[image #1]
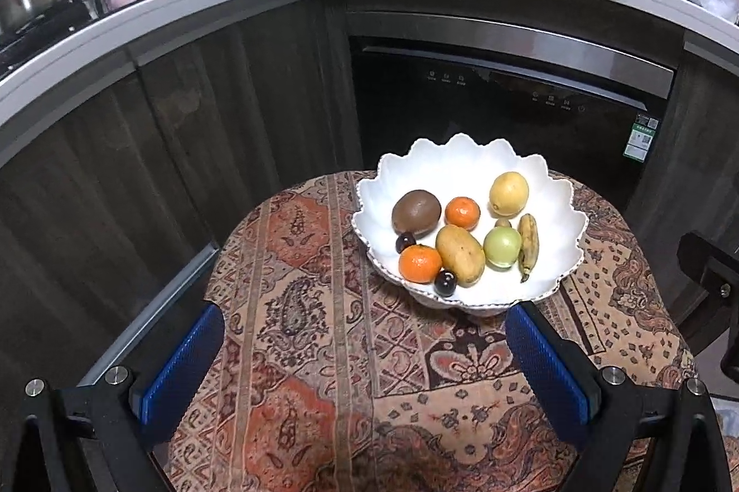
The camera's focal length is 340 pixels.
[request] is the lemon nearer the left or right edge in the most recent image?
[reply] Right.
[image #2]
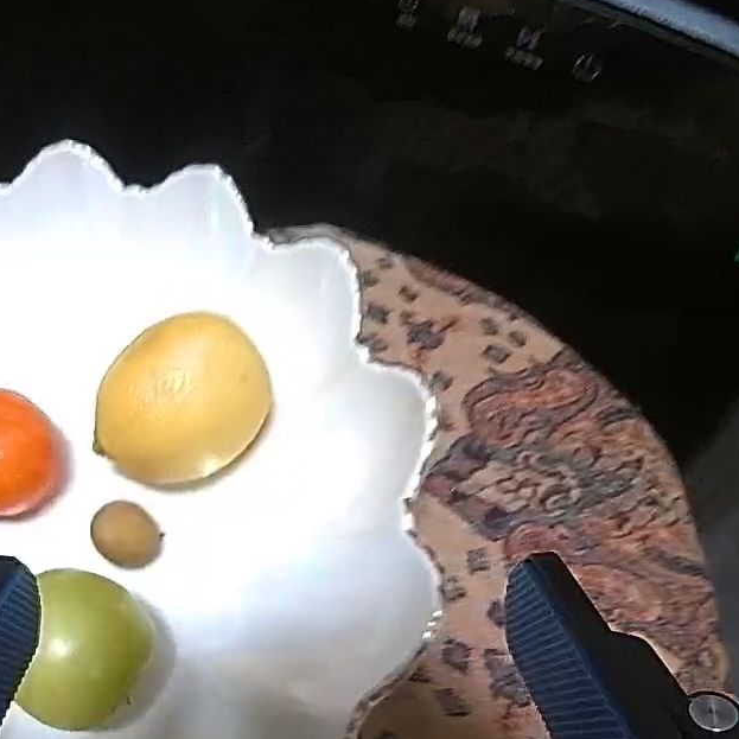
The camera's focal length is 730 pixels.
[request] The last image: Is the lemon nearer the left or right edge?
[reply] Left.
